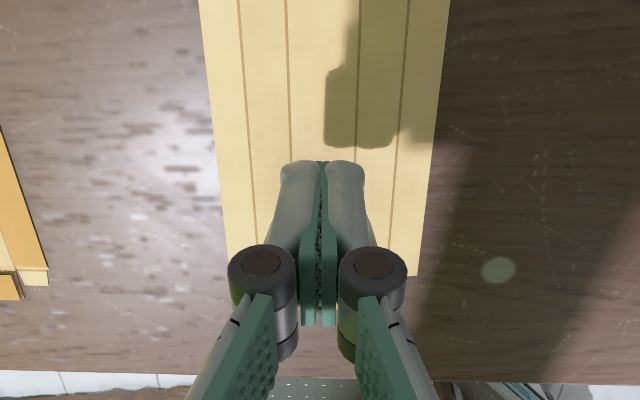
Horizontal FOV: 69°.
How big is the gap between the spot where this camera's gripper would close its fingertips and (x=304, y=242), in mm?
28

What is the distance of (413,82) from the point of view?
0.162 metres

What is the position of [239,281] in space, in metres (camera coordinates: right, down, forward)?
(-0.017, 0.017, 0.097)

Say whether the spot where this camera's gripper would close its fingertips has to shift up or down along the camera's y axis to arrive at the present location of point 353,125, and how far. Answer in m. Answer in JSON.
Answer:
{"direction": "up", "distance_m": 0.033}

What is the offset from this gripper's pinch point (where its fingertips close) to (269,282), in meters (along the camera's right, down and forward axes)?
(-0.011, 0.012, -0.040)

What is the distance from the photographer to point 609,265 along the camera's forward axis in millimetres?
198

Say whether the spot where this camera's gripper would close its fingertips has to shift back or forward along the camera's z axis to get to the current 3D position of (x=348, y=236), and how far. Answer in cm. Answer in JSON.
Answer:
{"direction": "back", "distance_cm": 2.7}

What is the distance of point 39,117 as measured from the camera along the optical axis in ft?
0.573

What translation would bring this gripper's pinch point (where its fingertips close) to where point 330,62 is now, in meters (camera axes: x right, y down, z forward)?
(0.003, -0.053, 0.025)

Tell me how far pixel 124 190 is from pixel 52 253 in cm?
5.0

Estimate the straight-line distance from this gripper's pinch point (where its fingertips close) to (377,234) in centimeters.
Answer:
6.2

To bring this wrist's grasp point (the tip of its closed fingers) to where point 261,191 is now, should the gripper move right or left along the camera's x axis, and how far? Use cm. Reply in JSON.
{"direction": "left", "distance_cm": 2.4}

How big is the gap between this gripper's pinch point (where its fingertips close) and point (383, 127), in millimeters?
52

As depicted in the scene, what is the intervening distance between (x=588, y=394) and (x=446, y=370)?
1.445 meters

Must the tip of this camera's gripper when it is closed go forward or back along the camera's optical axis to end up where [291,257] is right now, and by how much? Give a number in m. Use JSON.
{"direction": "back", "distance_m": 0.033}

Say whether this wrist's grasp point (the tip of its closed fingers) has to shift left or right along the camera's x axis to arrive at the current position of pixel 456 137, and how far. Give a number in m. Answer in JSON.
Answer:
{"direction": "right", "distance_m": 0.050}

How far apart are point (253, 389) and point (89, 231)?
140 mm

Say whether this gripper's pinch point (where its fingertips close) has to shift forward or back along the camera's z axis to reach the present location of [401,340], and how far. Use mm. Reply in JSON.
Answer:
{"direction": "back", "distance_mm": 51}

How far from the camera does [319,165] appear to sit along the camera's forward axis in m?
0.138

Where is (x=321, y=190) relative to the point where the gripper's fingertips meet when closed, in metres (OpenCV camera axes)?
(0.000, -0.008, -0.005)
